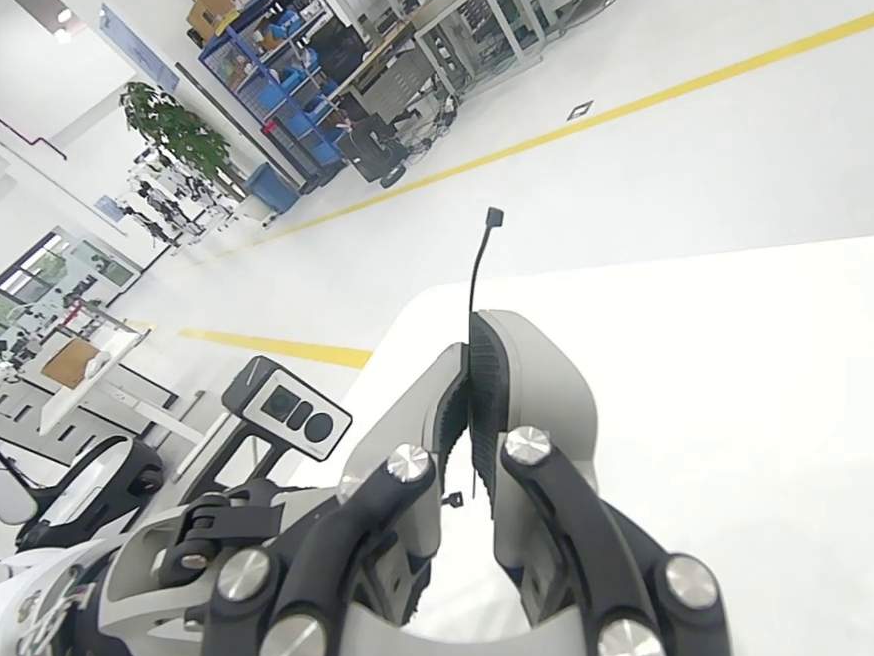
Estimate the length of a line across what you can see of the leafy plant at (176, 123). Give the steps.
True span ~ 53.0 cm
Opposite edges: (157, 148), (188, 110)
Apparent span = sqrt((188 - 157)**2 + (148 - 110)**2) = 49 px
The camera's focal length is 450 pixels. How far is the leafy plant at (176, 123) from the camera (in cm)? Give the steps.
Distance = focal length * true span / apparent span = 450 * 53.0 / 49 = 486.7 cm
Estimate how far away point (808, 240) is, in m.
1.11
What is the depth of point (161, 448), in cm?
279.6
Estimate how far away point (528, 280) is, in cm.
50.5
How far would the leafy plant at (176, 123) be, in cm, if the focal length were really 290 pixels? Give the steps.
Distance = focal length * true span / apparent span = 290 * 53.0 / 49 = 313.7 cm
